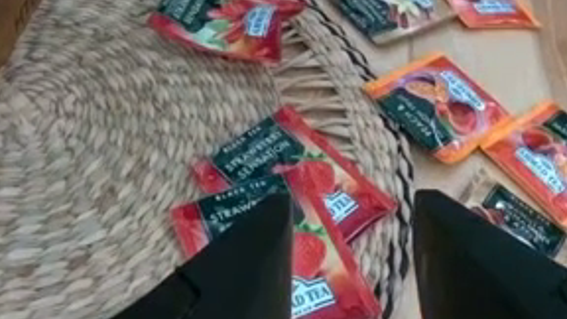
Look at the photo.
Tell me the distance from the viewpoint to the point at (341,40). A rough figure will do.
That's 0.38 m.
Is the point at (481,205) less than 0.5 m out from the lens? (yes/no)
yes
